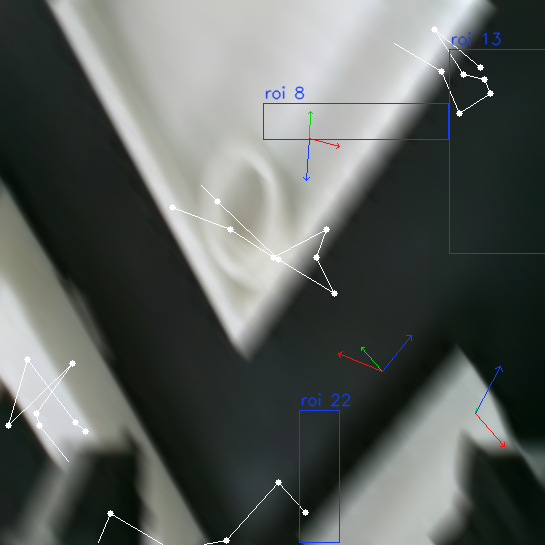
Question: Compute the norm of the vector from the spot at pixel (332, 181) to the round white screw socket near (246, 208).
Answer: Approximately 5.0 cm.

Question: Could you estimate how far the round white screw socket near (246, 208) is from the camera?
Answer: Approximately 21.1 cm.

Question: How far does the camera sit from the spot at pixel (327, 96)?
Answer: Approximately 20.5 cm.

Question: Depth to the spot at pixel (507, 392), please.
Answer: Approximately 23.9 cm.

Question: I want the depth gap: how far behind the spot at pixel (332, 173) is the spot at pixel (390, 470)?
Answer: Approximately 3.0 cm.

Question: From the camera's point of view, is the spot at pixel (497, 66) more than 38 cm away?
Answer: No.

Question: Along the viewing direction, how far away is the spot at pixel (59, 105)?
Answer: Approximately 20.2 cm.

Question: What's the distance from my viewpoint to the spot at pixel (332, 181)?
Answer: Approximately 18.5 cm.

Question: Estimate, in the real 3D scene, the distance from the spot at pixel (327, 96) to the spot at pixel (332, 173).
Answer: Approximately 2.6 cm.

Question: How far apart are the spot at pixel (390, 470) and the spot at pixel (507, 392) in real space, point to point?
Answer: Approximately 8.1 cm.

